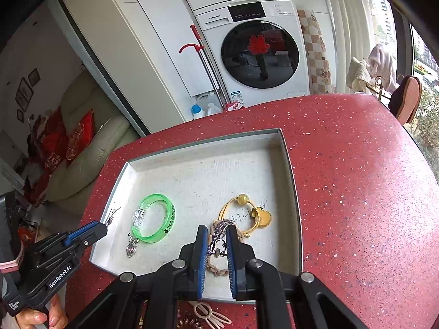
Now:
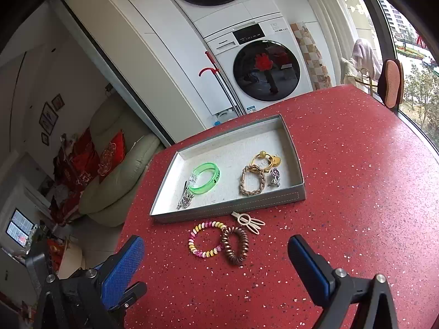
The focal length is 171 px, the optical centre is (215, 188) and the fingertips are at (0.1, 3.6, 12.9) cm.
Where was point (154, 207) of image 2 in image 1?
[93, 249]
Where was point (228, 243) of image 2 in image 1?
out of view
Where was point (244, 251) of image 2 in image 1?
out of view
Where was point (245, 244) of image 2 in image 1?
out of view
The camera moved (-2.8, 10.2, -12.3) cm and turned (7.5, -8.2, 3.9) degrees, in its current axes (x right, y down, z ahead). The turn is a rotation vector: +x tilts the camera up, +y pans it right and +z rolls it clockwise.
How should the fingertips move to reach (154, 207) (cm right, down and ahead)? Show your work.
Match in image 1: (93, 249)
Lens distortion: too large to triangulate
Depth ≈ 34.3 cm
Right of the camera ≈ -12.9 cm
Down from the camera ≈ 3.9 cm
From the fingertips = (right, down, depth) − fingertips = (-12.9, 3.9, 34.3) − (0.1, 3.6, 12.9) = (-13.0, 0.3, 21.4) cm
Is that point where the fingertips would close? no
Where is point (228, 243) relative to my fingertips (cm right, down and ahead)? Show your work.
Match in image 1: out of view, so can't triangulate
Depth ≈ 23.1 cm
Right of the camera ≈ 1.8 cm
Down from the camera ≈ 7.7 cm
From the fingertips = (right, down, depth) − fingertips = (1.8, 7.7, 23.1) − (0.1, 3.6, 12.9) = (1.7, 4.1, 10.2) cm
Is that point where the fingertips would close? no
